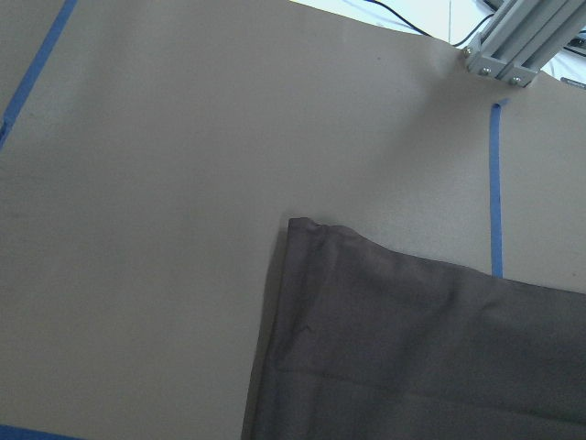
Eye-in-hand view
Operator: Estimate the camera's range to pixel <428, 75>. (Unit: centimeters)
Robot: 42 cm.
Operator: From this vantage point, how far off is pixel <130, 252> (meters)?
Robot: 0.30 m.
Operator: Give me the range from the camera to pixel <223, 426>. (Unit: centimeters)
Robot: 27 cm.
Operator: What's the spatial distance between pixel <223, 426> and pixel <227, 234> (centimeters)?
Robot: 13 cm.
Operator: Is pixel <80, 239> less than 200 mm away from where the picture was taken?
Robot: No.
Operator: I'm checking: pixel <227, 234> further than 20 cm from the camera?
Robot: Yes.
